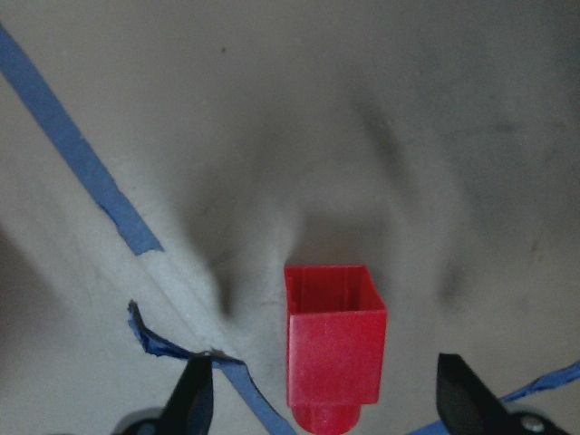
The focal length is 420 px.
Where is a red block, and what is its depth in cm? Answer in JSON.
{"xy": [323, 289], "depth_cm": 14.7}
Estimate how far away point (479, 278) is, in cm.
16.2
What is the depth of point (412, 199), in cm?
14.9
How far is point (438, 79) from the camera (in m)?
0.135
